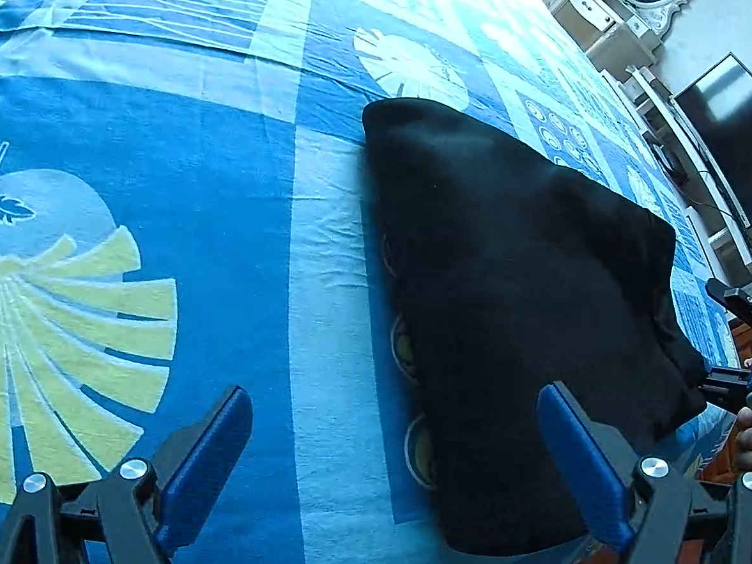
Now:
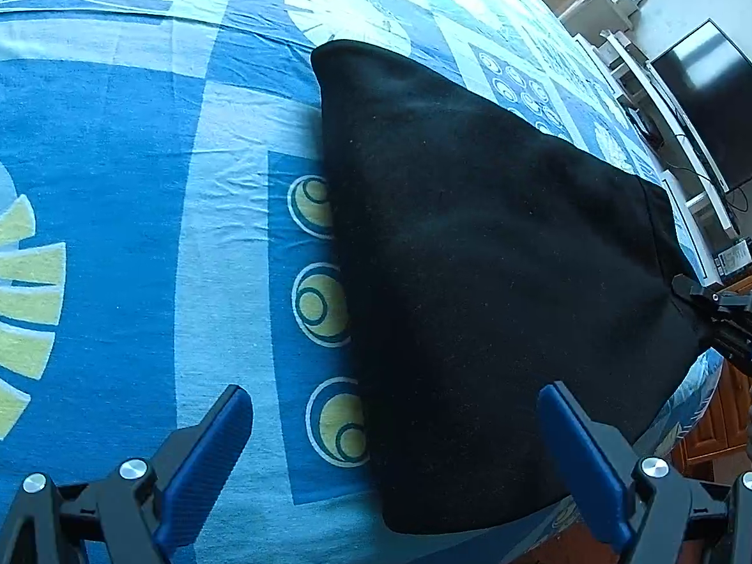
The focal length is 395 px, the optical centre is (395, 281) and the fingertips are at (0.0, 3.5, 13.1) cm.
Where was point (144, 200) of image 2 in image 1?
[251, 242]
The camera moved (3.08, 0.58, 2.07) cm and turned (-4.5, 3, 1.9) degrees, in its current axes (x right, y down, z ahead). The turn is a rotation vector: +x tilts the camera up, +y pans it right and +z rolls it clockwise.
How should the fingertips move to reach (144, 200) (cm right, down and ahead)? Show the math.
Match in image 1: (251, 242)
Lens distortion: too large to triangulate
Depth by eye ≈ 13.1 cm
Right of the camera ≈ -9.9 cm
Down from the camera ≈ -3.2 cm
From the fingertips = (right, down, depth) − fingertips = (-9.9, -3.2, 13.1) − (0.0, 3.5, 13.1) = (-9.9, -6.7, 0.0) cm
Is that point where the fingertips would close? no
